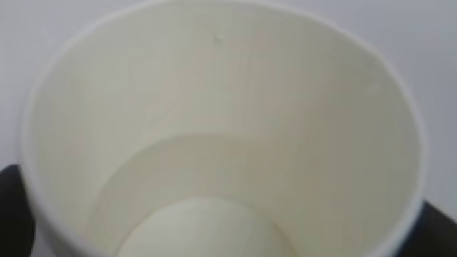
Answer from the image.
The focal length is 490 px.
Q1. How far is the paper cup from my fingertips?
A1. Around 51mm

